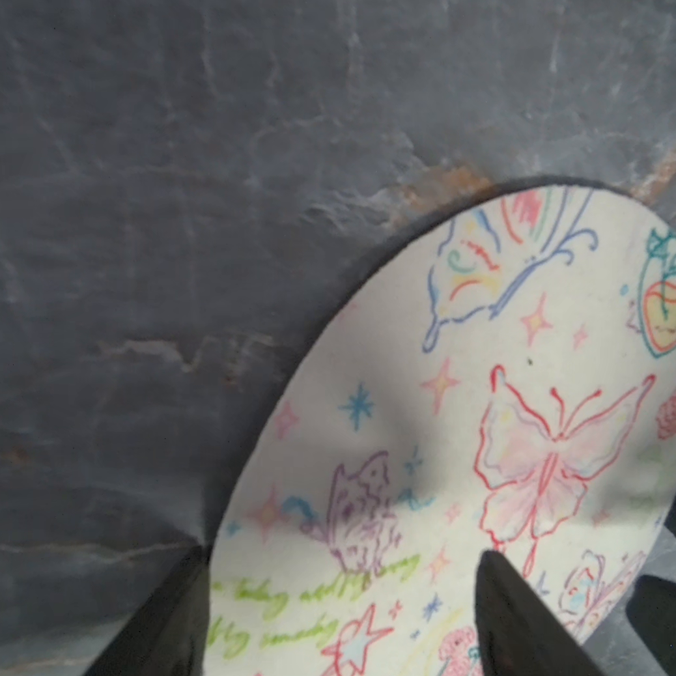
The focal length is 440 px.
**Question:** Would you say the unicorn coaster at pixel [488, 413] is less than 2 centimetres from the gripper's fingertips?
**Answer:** no

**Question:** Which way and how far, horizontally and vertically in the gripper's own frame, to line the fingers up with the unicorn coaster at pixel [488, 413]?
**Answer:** right 4.1 centimetres and up 2.0 centimetres

